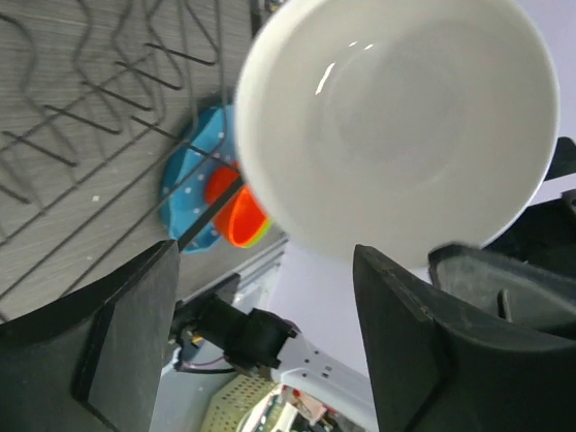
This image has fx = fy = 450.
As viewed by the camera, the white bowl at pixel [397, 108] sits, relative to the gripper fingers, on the right.
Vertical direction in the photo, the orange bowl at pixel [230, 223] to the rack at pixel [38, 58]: up.
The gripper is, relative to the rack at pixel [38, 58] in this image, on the right.
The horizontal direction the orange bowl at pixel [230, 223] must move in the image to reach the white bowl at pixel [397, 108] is right.
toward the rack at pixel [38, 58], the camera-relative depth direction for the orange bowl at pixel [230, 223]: closer
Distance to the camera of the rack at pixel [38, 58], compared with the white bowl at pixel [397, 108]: farther.
